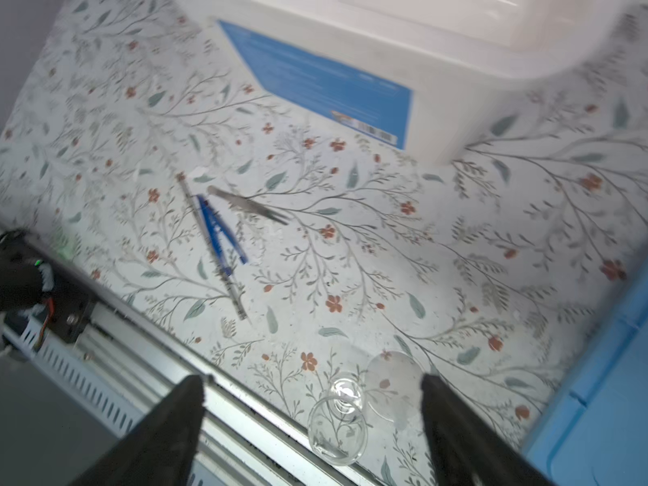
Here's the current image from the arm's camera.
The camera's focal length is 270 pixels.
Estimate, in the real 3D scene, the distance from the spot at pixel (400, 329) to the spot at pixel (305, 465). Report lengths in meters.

Straight line: 0.16m.

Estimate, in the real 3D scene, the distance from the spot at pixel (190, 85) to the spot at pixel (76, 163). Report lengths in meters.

Straight line: 0.21m.

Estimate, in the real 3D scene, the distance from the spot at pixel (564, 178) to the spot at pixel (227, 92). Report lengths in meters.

Straight line: 0.39m.

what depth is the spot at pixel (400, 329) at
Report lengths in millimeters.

Close to 278mm.

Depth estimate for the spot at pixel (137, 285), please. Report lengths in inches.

14in or so.

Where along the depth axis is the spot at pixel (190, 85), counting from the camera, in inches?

About 14in from the camera.

